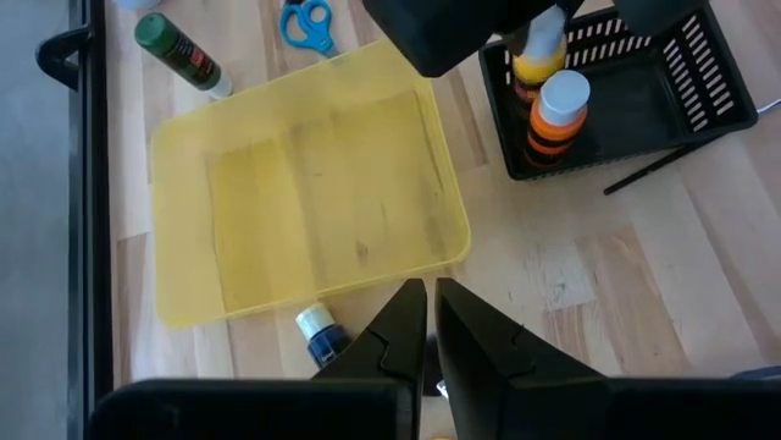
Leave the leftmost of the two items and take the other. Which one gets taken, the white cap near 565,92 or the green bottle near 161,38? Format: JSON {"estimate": "the white cap"}
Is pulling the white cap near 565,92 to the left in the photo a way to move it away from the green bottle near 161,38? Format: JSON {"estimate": "no"}
